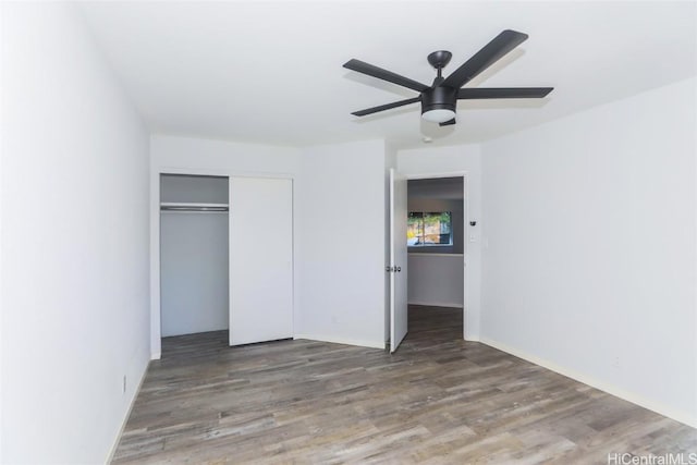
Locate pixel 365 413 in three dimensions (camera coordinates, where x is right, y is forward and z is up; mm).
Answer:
(127, 2703, -1359)

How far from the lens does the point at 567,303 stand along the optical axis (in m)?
3.38

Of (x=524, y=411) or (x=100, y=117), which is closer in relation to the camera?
(x=100, y=117)

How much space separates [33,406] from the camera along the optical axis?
125cm

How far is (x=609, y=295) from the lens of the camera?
3.04 meters

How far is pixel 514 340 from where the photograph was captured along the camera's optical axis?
3.97 meters

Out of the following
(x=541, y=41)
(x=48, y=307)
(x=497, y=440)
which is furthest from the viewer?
(x=497, y=440)

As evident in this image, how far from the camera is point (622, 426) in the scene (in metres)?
2.51

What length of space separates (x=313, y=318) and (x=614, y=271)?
10.4ft

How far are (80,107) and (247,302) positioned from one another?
302 cm

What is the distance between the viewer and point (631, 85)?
263cm

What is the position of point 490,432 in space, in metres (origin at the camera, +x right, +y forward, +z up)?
(0.96, 2.44, -1.36)

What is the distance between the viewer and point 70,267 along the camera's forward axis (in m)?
1.57

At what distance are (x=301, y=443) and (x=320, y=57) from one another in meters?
2.44

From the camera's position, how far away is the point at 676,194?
2592 millimetres

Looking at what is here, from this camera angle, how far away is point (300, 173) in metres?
4.58

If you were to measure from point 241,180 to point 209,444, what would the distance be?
2862 mm

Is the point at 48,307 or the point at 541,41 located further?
the point at 541,41

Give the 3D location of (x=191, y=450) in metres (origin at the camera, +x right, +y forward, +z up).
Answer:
(-0.99, 2.27, -1.37)

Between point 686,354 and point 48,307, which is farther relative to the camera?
point 686,354

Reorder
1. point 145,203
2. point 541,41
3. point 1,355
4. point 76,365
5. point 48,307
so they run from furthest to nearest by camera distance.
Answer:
point 145,203, point 541,41, point 76,365, point 48,307, point 1,355

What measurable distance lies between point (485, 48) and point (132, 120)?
2.72m

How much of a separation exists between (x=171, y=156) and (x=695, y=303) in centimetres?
481
